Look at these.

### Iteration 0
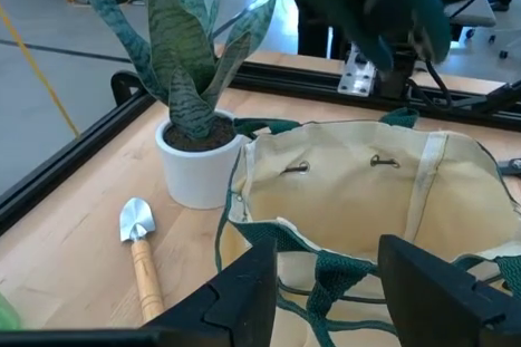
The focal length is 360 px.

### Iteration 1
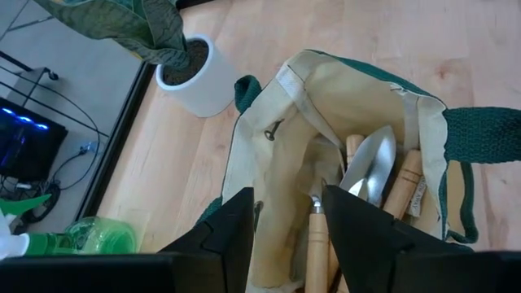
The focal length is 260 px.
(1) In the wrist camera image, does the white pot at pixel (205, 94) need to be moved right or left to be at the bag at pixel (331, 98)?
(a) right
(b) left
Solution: a
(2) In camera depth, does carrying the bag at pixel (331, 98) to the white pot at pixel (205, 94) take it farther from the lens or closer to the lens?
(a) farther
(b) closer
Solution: a
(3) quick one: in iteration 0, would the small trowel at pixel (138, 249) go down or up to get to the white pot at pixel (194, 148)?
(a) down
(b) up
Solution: b
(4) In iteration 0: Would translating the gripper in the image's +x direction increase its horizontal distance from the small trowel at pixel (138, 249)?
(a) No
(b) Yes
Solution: b
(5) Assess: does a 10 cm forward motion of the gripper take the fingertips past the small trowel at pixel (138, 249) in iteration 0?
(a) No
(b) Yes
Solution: a
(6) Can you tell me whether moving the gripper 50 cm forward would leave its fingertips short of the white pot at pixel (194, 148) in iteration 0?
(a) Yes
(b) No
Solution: b
